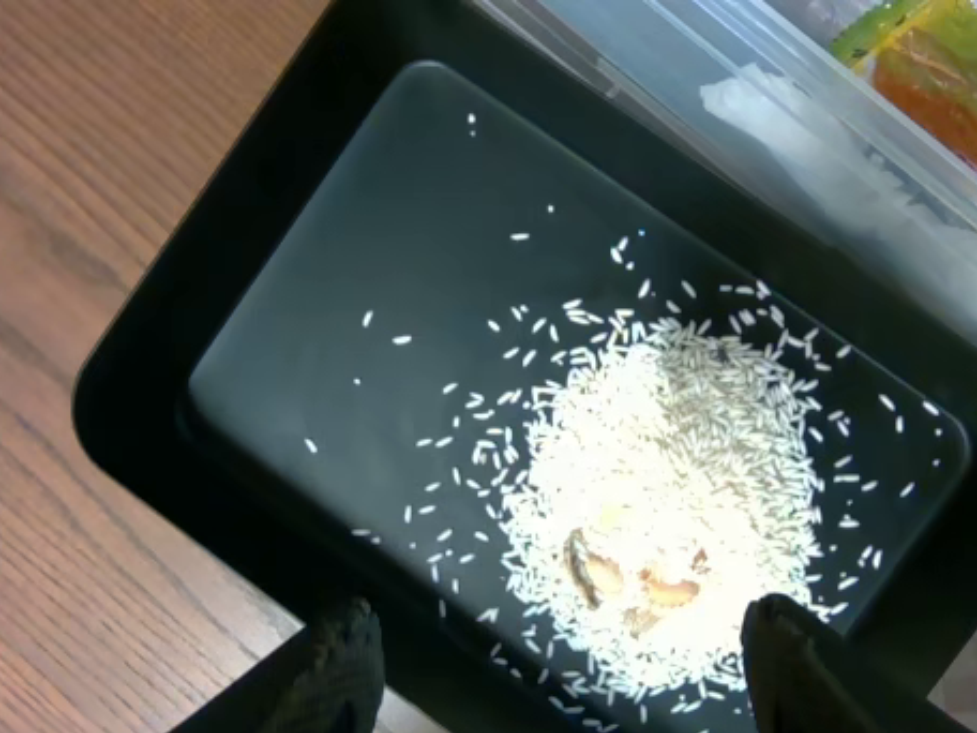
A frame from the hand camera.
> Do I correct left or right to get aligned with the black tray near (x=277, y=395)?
left
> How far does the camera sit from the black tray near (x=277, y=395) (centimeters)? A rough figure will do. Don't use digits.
twenty-six centimetres
